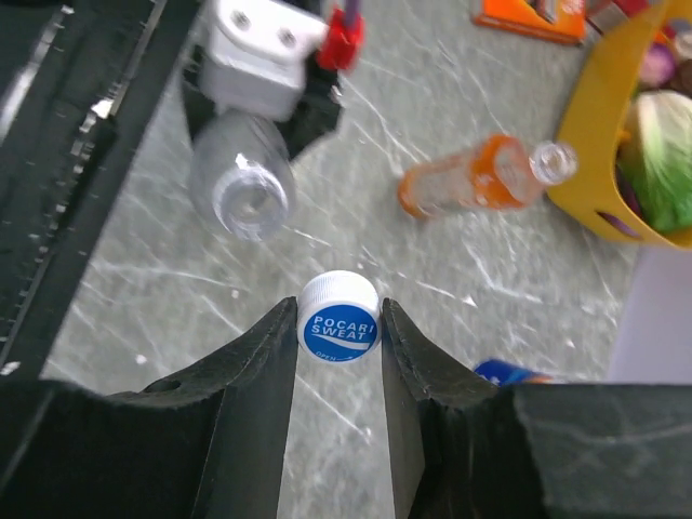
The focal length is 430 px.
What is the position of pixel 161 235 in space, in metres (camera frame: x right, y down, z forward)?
(-0.187, -0.021, 0.412)

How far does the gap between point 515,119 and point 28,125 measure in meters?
0.550

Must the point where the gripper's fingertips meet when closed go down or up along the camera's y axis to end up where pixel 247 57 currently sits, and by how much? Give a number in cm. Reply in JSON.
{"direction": "up", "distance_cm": 10.1}

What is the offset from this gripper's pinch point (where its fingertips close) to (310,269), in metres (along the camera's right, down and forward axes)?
(-0.042, -0.004, 0.321)

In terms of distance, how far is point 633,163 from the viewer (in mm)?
523

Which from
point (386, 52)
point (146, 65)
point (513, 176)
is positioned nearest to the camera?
point (513, 176)

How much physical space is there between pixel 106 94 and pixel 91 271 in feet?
0.543

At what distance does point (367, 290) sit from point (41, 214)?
0.364 metres

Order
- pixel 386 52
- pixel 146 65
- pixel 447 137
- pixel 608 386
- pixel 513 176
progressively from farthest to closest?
pixel 447 137, pixel 386 52, pixel 146 65, pixel 513 176, pixel 608 386

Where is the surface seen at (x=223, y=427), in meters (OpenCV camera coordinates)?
(-0.021, 0.028, 0.069)

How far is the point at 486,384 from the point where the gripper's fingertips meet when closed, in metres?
0.078

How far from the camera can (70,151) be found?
1.248 feet

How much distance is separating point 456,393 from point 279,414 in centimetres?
6.1

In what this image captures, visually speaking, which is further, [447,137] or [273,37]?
[447,137]

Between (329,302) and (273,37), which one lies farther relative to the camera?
(273,37)

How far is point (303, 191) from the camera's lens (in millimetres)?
465

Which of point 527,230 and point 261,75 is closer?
point 261,75

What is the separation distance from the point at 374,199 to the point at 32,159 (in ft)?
1.091

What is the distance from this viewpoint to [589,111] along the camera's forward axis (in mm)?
547

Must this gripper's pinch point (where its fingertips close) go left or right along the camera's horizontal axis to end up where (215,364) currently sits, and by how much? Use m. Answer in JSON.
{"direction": "left", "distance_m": 0.023}

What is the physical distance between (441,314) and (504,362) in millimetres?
107

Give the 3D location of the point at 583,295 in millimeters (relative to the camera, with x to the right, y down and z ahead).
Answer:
(343, 58, 632)

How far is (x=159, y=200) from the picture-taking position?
1.346ft

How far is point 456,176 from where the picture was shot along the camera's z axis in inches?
15.10

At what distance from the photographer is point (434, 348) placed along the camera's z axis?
3.84 inches

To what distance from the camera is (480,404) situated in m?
0.041

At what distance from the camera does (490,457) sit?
3.9 centimetres
